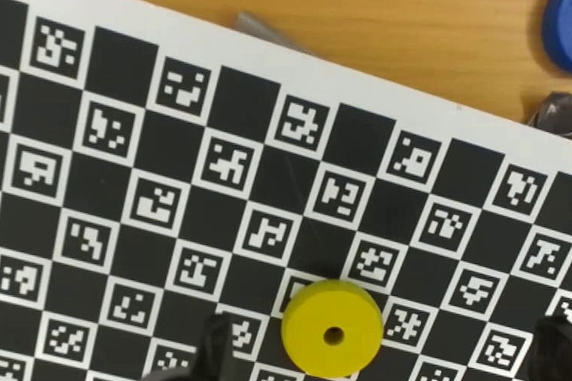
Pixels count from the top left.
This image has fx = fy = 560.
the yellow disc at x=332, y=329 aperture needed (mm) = 37
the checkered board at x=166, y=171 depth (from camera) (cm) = 18.9
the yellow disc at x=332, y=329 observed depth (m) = 0.209
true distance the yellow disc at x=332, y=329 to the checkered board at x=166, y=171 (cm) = 8.3
